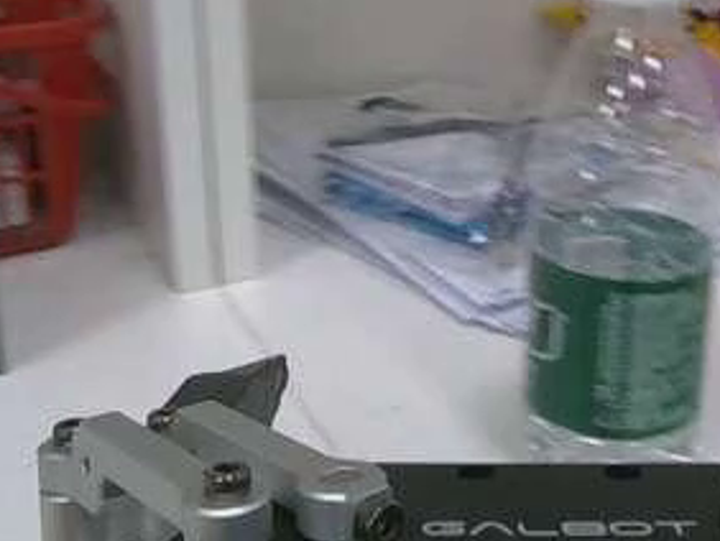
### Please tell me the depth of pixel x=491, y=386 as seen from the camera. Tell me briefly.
From the viewpoint of this photo, pixel x=491, y=386 is 42.4 cm away.

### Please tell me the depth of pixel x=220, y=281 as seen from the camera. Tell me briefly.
From the viewpoint of this photo, pixel x=220, y=281 is 50.4 cm away.

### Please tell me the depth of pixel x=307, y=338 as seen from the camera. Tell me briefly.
From the viewpoint of this photo, pixel x=307, y=338 is 46.3 cm away.

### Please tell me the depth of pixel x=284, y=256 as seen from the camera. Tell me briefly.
From the viewpoint of this photo, pixel x=284, y=256 is 53.3 cm away.

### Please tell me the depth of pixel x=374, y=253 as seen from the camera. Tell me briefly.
From the viewpoint of this photo, pixel x=374, y=253 is 52.6 cm away.

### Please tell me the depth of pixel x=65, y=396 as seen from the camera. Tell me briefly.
From the viewpoint of this photo, pixel x=65, y=396 is 42.3 cm away.

